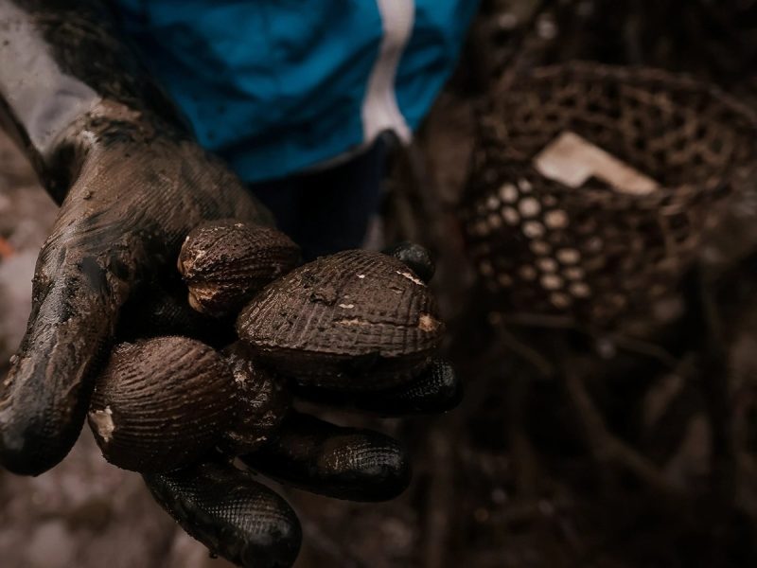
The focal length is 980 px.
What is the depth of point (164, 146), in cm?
37.4
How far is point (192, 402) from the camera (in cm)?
32.2
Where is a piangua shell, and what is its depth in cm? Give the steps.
Pixel: (344, 322)
Endpoints: (237, 324), (439, 322)
Size in pixels = sqrt((439 - 237)^2 + (324 - 322)^2) = 202 px
Actual size: about 6.9 cm
Distance = focal length * actual size / size in pixels = 980 * 6.9 / 202 = 33.5 cm
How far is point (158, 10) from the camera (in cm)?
45.6
